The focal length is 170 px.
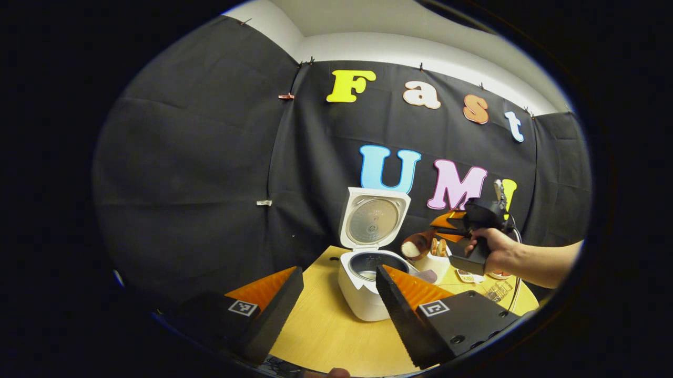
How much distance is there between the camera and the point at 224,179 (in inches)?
24.92

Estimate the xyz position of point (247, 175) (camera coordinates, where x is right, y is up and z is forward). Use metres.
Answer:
(-0.457, 0.097, 0.766)

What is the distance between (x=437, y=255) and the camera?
567 millimetres

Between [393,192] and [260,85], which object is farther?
[260,85]

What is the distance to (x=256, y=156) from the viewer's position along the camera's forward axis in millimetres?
809

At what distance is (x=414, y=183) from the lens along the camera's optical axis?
2.726 ft

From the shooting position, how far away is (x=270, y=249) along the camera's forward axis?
38.43 inches

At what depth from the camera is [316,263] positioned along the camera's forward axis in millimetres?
674

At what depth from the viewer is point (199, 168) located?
49.9cm

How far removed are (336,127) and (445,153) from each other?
0.644 meters

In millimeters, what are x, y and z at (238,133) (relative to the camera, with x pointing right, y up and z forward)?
(-469, 322, 659)

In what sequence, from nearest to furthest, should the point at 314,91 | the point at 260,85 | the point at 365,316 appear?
the point at 365,316, the point at 260,85, the point at 314,91

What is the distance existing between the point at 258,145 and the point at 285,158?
19.8 cm

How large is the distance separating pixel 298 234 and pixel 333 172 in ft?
1.572

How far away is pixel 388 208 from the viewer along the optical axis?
0.552m

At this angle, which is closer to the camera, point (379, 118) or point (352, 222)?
point (352, 222)

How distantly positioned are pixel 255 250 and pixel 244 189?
410 mm

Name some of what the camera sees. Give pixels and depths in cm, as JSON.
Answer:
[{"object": "open rice cooker", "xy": [368, 286], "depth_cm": 33.1}]
